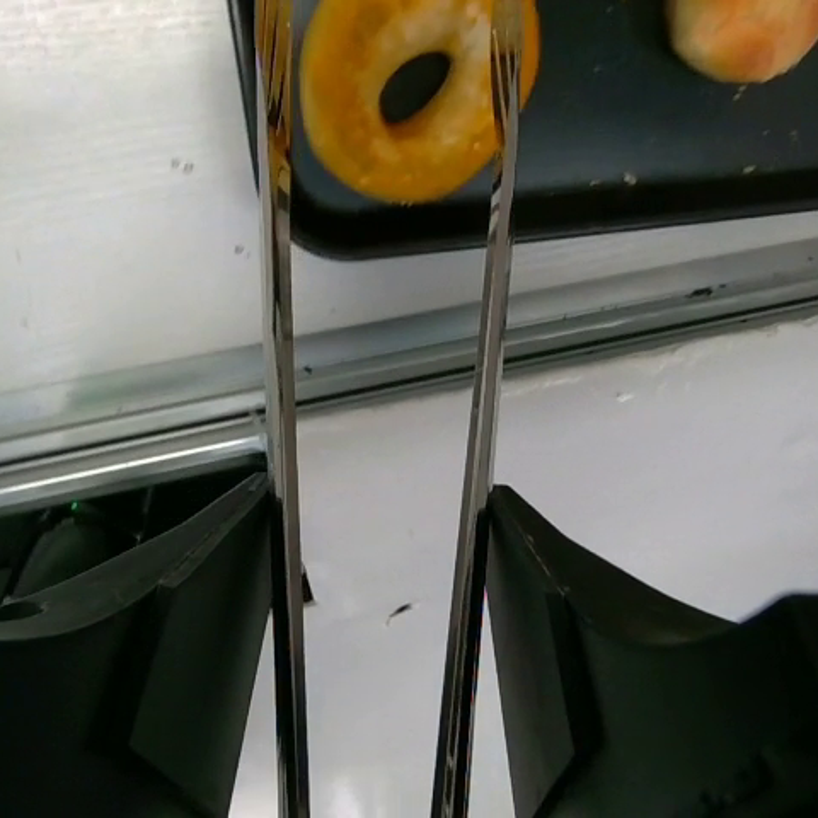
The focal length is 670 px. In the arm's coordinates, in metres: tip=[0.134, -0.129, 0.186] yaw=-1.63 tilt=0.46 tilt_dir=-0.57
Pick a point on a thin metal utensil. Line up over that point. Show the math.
Thin metal utensil: pixel (505, 43)
Where the gripper would land: (302, 273)
Error right in the picture: about 0.077 m
Error up in the picture: about 0.093 m
Picture right, in the arm's axes = (cos(yaw), sin(yaw)) = (cos(-1.63), sin(-1.63)) = (-0.059, -0.998)
Picture up, in the arm's axes = (-sin(yaw), cos(yaw)) = (0.998, -0.059)
Move = error right * picture right + error up * picture up = 0.077 * (-0.059, -0.998) + 0.093 * (0.998, -0.059) = (0.088, -0.082) m
Goal = tip + move = (0.134, -0.129) + (0.088, -0.082) = (0.222, -0.211) m
Length of the move = sqrt(0.088^2 + (-0.082)^2) = 0.120 m
Already lined up (within 0.02 m)? 0.120 >= 0.02, so no
